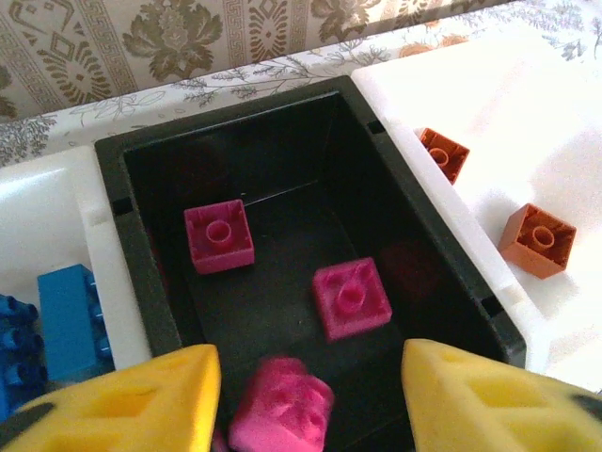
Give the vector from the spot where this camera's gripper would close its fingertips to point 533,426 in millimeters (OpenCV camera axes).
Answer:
(35, -3, -36)

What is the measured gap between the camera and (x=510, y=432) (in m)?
0.06

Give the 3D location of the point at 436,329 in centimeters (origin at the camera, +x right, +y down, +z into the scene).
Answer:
(6.0, 4.6, 16.4)

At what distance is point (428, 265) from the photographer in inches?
6.06

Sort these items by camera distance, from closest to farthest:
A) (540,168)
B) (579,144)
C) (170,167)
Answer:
(170,167), (579,144), (540,168)

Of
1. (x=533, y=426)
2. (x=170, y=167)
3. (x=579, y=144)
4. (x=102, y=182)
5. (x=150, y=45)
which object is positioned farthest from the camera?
(x=150, y=45)

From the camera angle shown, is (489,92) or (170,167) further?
(489,92)

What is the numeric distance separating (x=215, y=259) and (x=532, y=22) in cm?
37.1

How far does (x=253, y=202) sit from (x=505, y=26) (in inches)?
11.70

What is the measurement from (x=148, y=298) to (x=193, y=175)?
0.07 metres

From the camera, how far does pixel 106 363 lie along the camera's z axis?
158 mm

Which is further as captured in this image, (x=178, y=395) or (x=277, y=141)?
(x=277, y=141)

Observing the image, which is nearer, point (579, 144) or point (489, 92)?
point (579, 144)

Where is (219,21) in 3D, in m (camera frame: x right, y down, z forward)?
(-0.061, -0.148, 0.262)

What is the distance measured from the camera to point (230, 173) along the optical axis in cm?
19.1

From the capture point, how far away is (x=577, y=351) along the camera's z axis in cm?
21.1

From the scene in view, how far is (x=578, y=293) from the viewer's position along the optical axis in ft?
0.73

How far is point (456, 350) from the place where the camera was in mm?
84

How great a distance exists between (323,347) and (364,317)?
0.101ft

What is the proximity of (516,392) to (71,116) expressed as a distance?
11.38 inches

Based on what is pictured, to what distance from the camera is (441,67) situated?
0.20 meters

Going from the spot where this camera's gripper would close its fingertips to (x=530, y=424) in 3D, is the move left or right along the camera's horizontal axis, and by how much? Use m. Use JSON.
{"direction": "right", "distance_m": 0.034}

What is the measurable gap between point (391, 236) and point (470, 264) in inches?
1.62

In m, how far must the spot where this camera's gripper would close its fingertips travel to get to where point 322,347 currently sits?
0.11

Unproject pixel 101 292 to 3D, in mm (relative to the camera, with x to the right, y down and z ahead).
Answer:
(-70, 23, 125)

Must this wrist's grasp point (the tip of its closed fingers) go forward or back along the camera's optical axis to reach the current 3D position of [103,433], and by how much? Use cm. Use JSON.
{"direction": "back", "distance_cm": 3.5}

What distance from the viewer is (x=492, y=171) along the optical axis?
10.09 inches
